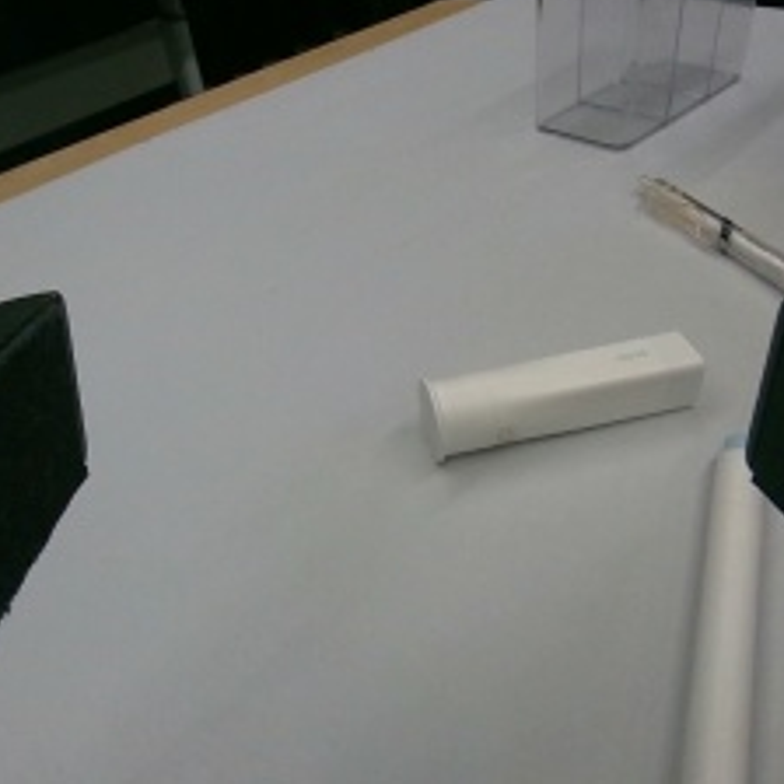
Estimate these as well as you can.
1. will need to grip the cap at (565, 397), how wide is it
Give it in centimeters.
2.6
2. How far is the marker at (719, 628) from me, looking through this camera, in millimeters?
182
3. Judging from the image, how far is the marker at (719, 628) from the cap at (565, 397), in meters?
0.081
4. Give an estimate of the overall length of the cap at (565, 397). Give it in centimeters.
9.1
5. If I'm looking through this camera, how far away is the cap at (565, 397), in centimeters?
23.9
